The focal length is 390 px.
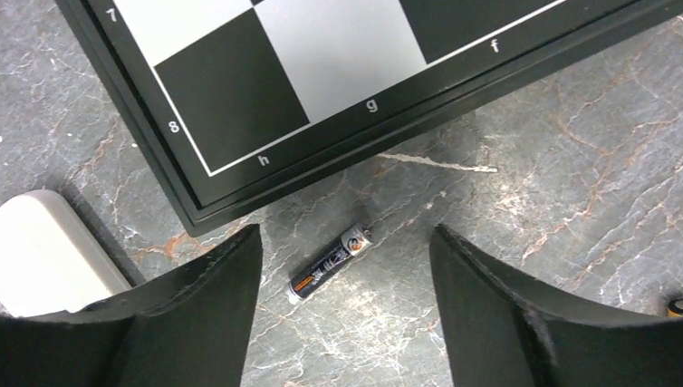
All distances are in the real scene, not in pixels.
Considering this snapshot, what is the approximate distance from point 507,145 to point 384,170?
0.046m

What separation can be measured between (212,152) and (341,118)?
4.1cm

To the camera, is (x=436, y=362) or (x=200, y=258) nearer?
(x=200, y=258)

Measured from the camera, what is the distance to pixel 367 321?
0.166 m

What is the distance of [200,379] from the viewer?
0.290 feet

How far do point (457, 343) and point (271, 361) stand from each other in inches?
3.87

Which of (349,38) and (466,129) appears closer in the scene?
(349,38)

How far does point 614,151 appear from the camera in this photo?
13.6 centimetres

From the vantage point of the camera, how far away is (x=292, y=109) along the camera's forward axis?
0.112m

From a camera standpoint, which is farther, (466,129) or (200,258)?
(466,129)

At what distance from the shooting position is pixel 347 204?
15.5 cm

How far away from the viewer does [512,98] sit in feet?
0.449

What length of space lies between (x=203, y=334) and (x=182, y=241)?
0.292 ft

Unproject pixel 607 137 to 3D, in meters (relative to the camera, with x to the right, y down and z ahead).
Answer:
(0.094, -0.020, 0.135)

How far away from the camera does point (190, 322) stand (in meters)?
0.083

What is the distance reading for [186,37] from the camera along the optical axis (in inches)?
4.37

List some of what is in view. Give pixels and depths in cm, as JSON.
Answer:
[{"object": "small black battery", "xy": [331, 264], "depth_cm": 15.8}]

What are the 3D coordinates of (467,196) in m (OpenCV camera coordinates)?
(0.048, 0.001, 0.147)
